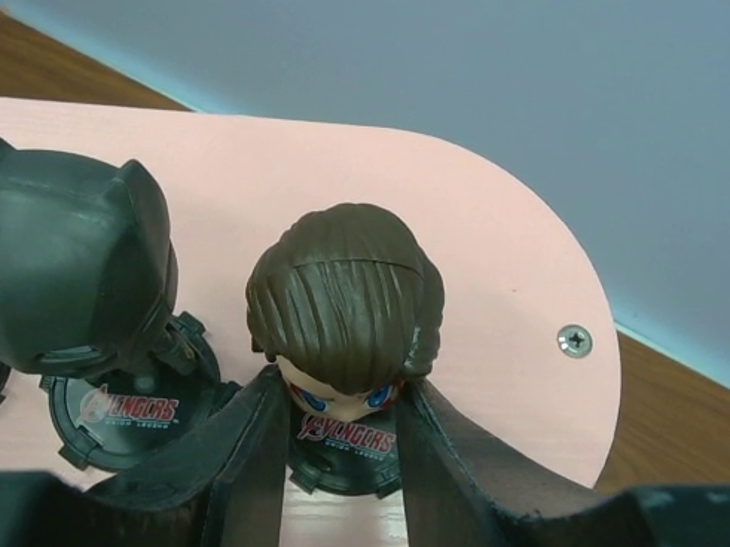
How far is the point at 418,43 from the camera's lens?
47.5cm

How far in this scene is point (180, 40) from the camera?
0.62m

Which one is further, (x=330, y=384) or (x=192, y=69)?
(x=192, y=69)

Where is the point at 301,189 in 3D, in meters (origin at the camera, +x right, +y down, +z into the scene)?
(-0.025, -0.033, 0.232)

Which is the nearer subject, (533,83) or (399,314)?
(399,314)

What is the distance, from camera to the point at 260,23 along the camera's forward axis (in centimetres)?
54.3

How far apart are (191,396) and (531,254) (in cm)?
13.7

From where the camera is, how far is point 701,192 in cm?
45.8

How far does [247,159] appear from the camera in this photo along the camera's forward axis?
9.24 inches

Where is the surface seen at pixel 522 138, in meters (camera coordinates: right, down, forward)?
(0.133, -0.113, 0.504)

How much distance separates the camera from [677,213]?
1.596ft

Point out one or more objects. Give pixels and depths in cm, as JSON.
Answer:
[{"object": "shelf", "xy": [485, 280], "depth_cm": 22.3}]

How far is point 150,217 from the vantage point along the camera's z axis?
120 millimetres

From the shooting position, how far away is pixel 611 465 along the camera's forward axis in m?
0.56

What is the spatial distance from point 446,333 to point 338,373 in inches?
4.22

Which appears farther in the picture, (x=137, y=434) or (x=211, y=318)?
(x=211, y=318)

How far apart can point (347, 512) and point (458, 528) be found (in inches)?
4.71

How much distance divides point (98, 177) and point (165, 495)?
0.239 feet
